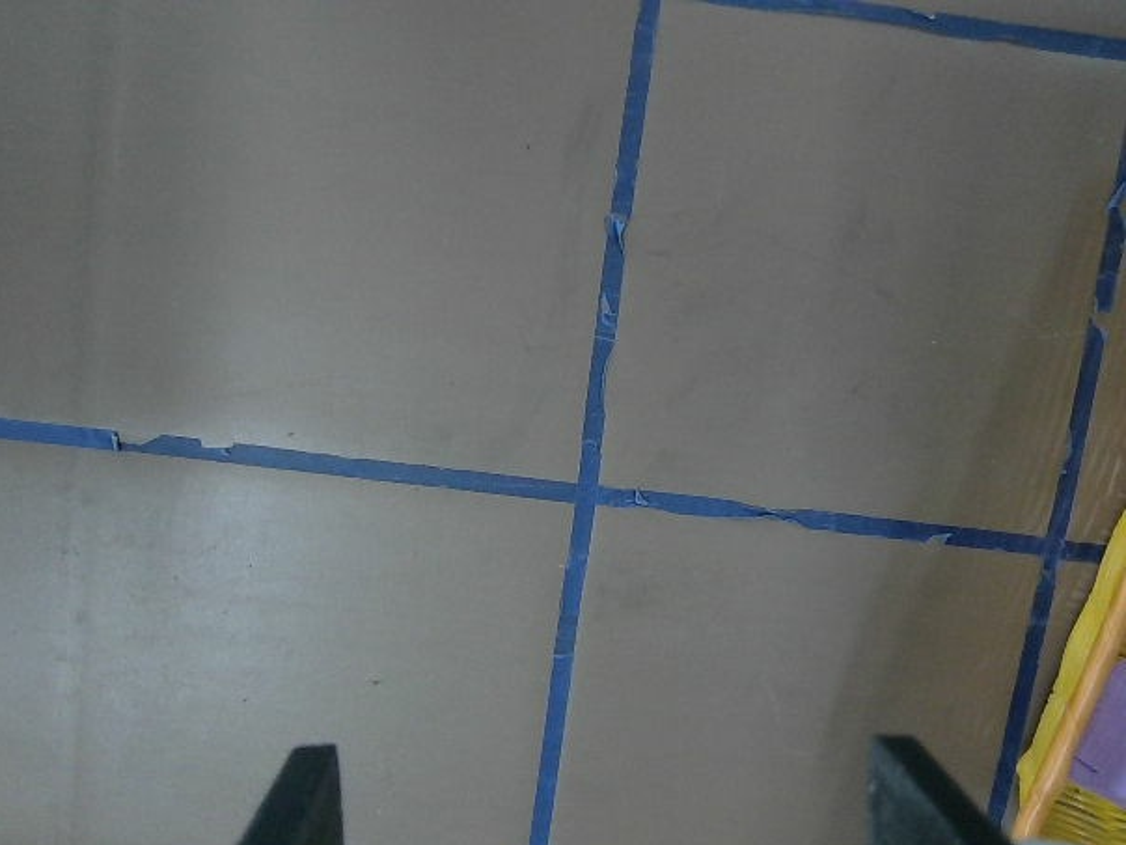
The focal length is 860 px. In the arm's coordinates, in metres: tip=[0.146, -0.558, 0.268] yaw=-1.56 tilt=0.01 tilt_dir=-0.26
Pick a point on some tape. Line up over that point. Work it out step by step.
Tape: pixel (1000, 36)
Where the gripper would land: (558, 523)
Error right in the picture ~ 0.207 m
Error up in the picture ~ 0.225 m
Picture right, in the arm's axes = (cos(yaw), sin(yaw)) = (cos(-1.56), sin(-1.56)) = (0.011, -1.000)
Picture up, in the arm's axes = (-sin(yaw), cos(yaw)) = (1.000, 0.011)
Move = error right * picture right + error up * picture up = 0.207 * (0.011, -1.000) + 0.225 * (1.000, 0.011) = (0.227, -0.205) m
Goal = tip + move = (0.146, -0.558) + (0.227, -0.205) = (0.373, -0.763) m
Distance to move = sqrt(0.227**2 + (-0.205)**2) = 0.306 m
Already lined up (within 0.02 m)? 0.306 >= 0.02, so no
